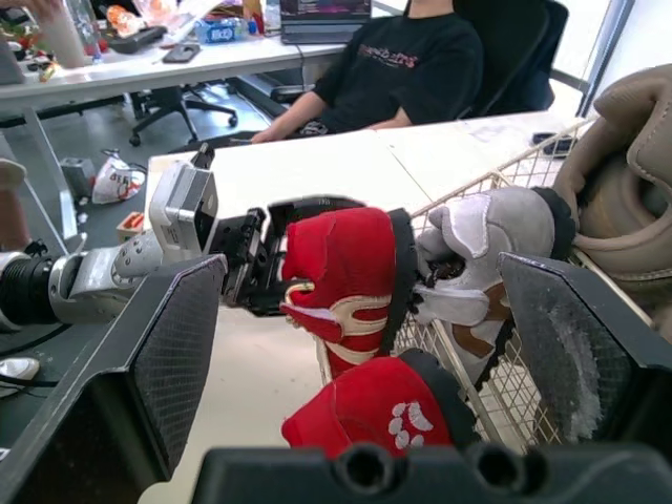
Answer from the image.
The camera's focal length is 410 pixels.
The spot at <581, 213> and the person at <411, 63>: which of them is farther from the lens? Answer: the person at <411, 63>
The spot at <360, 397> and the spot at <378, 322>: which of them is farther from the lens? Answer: the spot at <378, 322>
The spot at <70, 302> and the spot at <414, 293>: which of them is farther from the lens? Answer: the spot at <70, 302>
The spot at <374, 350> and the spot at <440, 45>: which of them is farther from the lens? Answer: the spot at <440, 45>
